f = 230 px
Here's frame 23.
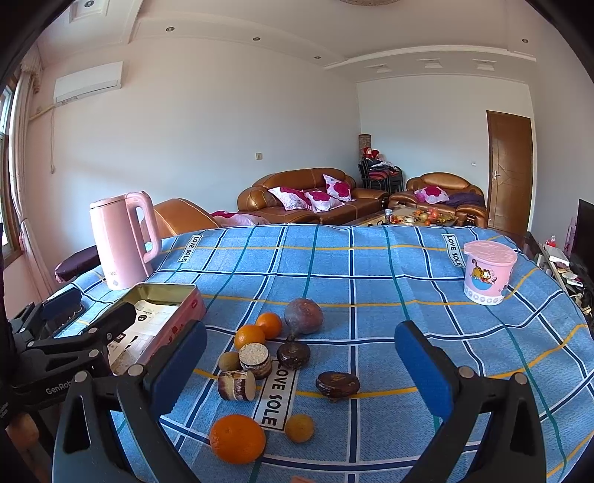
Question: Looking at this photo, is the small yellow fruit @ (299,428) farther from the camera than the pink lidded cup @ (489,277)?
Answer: No

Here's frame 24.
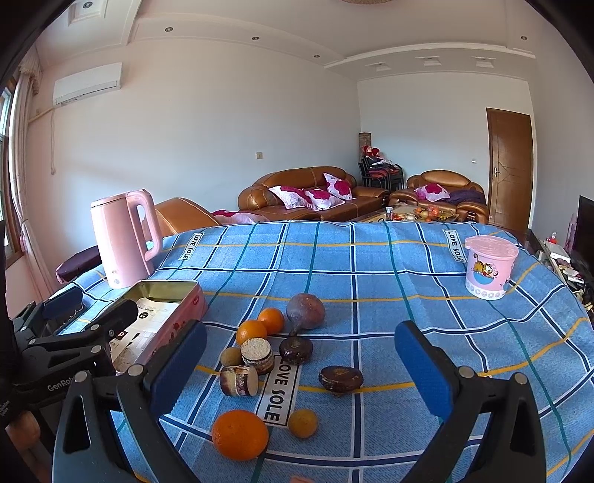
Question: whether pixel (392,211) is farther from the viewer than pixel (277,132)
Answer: No

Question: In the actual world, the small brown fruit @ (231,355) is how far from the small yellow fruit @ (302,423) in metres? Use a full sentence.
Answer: distance from the small brown fruit @ (231,355) to the small yellow fruit @ (302,423) is roughly 0.11 m

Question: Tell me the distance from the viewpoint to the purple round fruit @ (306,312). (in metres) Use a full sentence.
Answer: The purple round fruit @ (306,312) has a depth from the camera of 0.27 m.

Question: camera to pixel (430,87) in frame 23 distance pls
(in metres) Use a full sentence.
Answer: The range from the camera to pixel (430,87) in frame 23 is 2.78 m.

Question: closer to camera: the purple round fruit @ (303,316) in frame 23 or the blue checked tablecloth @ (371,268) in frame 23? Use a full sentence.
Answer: Comparing how far the purple round fruit @ (303,316) in frame 23 and the blue checked tablecloth @ (371,268) in frame 23 are from the camera, the nearer is the purple round fruit.

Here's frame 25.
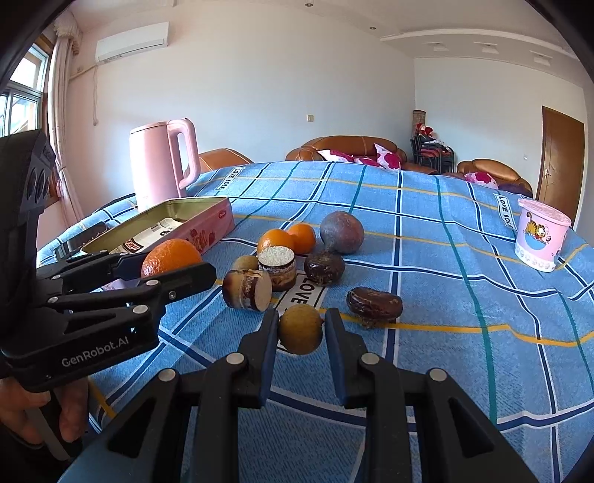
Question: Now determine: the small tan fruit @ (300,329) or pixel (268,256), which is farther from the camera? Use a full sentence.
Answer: From the camera's viewpoint, the farther of the small tan fruit @ (300,329) and pixel (268,256) is pixel (268,256).

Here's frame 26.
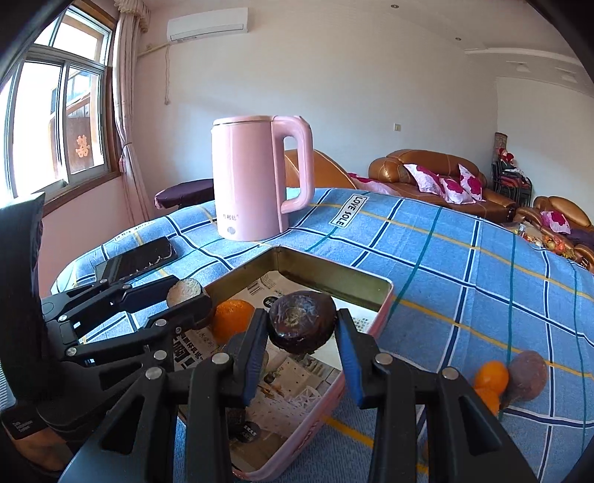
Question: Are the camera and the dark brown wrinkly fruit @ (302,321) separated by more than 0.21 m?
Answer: No

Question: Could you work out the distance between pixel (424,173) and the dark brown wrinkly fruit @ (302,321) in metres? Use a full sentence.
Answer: The segment joining pixel (424,173) and the dark brown wrinkly fruit @ (302,321) has a length of 2.38 m.

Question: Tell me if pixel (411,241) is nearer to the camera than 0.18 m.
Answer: No

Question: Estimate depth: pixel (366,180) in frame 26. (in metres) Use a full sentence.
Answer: The image puts pixel (366,180) in frame 26 at a depth of 1.46 m.

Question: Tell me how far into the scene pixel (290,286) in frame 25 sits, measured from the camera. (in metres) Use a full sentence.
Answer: Pixel (290,286) in frame 25 appears at a camera distance of 0.20 m.

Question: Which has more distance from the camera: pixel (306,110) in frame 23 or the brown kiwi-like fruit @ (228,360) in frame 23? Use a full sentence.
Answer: Of the pair the brown kiwi-like fruit @ (228,360) in frame 23 and pixel (306,110) in frame 23, the one farther out is pixel (306,110) in frame 23.

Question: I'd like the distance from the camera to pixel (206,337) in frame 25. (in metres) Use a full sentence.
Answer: The camera sees pixel (206,337) in frame 25 at a depth of 0.15 m.

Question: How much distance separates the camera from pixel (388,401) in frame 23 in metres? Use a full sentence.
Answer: Relative to the camera, pixel (388,401) in frame 23 sits at a depth of 0.18 m.

